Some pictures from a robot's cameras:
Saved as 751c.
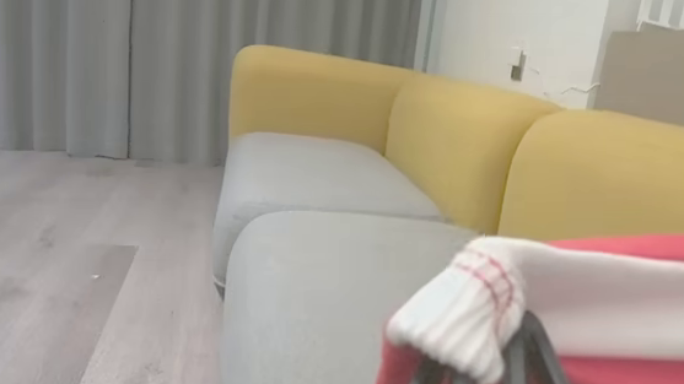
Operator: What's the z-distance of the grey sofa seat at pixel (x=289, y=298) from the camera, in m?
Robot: Approximately 0.89 m
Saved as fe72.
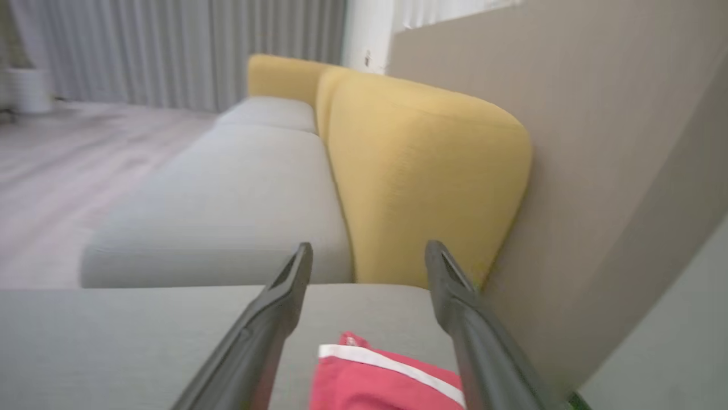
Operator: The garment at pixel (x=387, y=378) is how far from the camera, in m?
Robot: Approximately 0.27 m
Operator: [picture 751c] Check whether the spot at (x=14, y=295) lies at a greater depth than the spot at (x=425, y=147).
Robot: No
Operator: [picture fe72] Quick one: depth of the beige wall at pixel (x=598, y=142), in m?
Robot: Approximately 0.45 m
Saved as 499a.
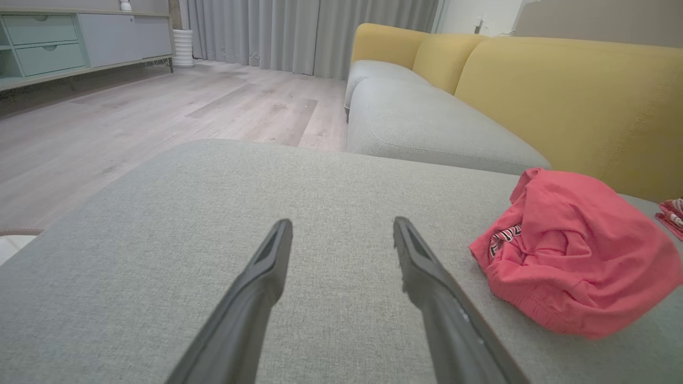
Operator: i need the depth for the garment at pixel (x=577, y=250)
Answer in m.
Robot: Approximately 0.20 m
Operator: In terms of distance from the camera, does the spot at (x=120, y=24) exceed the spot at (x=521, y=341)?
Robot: Yes
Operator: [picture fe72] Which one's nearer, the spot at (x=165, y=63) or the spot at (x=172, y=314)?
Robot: The spot at (x=172, y=314)
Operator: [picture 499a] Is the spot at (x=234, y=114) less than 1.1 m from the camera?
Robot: No
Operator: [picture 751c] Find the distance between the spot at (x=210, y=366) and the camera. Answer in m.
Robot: Approximately 1.40 m
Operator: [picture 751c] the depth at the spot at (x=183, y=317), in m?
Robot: Approximately 1.64 m
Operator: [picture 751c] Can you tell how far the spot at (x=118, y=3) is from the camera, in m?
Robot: Approximately 3.33 m
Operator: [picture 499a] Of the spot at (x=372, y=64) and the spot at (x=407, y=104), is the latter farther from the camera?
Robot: No
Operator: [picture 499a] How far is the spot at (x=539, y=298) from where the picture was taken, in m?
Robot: Approximately 0.21 m
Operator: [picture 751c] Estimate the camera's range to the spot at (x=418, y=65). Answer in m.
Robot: Approximately 3.46 m
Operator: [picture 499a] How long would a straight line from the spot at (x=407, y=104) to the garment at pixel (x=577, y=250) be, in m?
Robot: Approximately 0.88 m
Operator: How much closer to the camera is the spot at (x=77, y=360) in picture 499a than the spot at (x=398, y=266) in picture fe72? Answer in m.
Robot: 0.45 m
